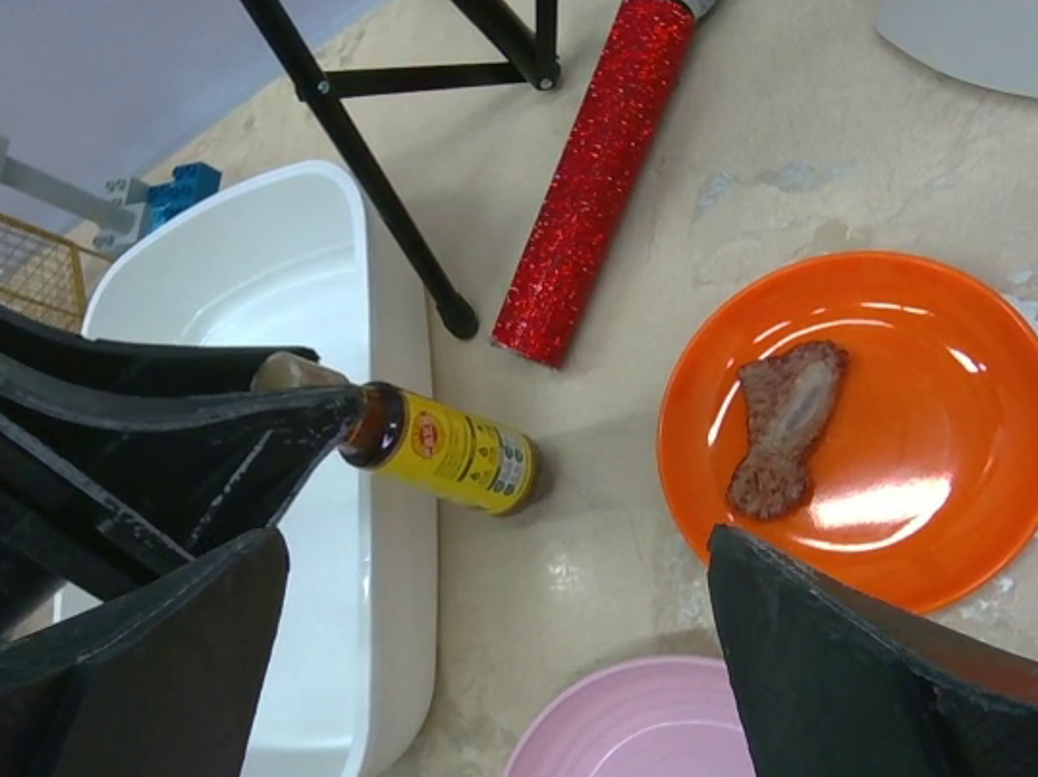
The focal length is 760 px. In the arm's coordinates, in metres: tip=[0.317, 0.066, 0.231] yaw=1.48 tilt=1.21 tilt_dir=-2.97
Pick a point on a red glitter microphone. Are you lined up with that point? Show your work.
Red glitter microphone: pixel (662, 12)
Where the gripper would land, going straight down: (786, 600)
Error right in the image ≈ -0.018 m
Error up in the image ≈ 0.272 m
Image right, in the arm's axes = (cos(yaw), sin(yaw)) = (cos(1.48), sin(1.48)) = (0.091, 0.996)
Image up, in the arm's axes = (-sin(yaw), cos(yaw)) = (-0.996, 0.091)
Move = error right × image right + error up × image up = -0.018 × (0.091, 0.996) + 0.272 × (-0.996, 0.091) = (-0.273, 0.007) m
Goal = tip + move = (0.317, 0.066) + (-0.273, 0.007) = (0.044, 0.073) m
Length of the move = √((-0.273)² + 0.007²) = 0.273 m
Lined up (within 0.02 m)? 0.273 ≥ 0.02, so no
